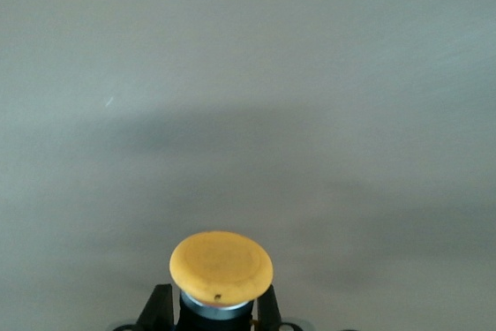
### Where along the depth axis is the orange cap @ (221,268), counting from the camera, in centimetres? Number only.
13

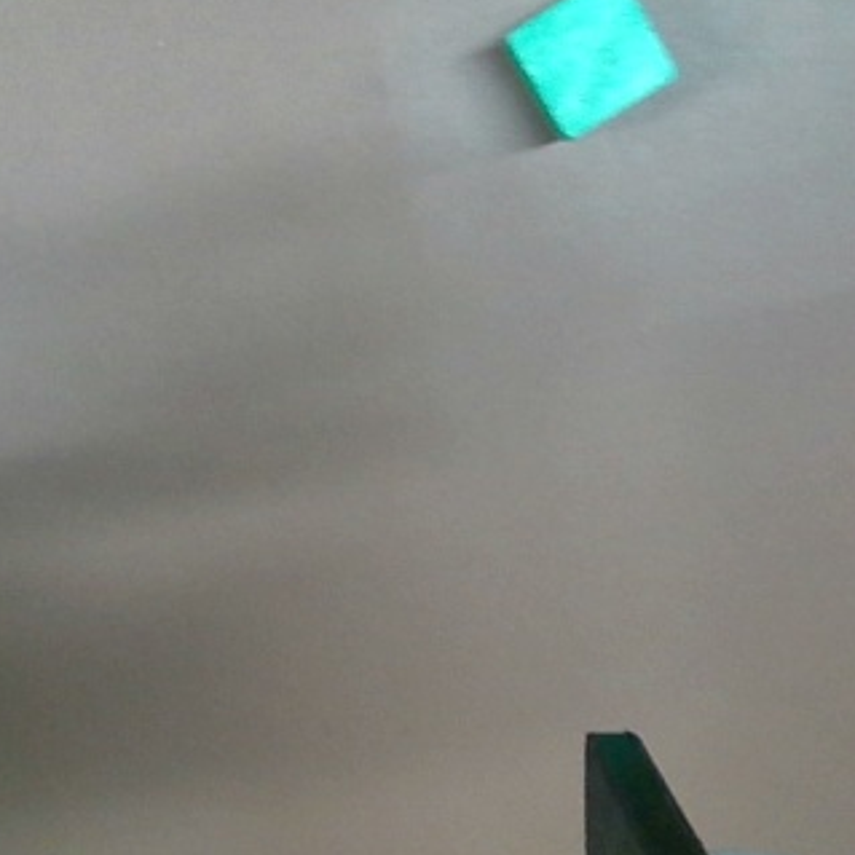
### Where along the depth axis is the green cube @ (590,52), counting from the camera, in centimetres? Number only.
40

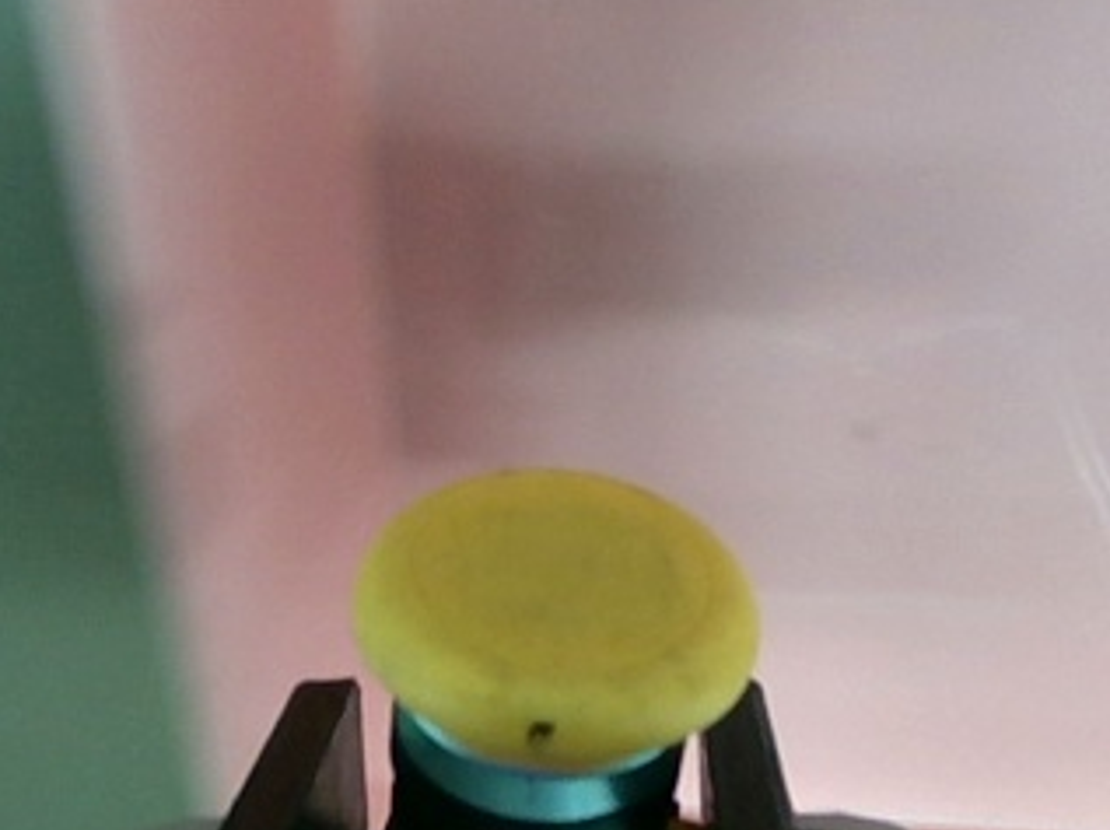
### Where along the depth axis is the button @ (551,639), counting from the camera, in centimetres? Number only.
13

